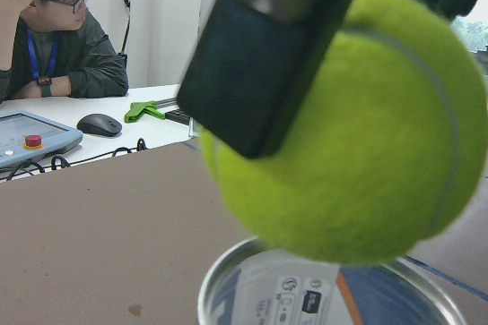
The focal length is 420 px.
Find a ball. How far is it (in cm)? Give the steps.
Position in the image: (378, 164)
Edge pixels: (260, 238), (466, 50)
Size in pixels = sqrt((466 - 260)^2 + (238 - 50)^2) = 279 px
Real size: about 6.9 cm
Distance = focal length * real size / size in pixels = 420 * 6.9 / 279 = 10.4 cm
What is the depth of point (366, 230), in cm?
10.0
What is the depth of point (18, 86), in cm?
122.3
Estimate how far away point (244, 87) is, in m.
0.086
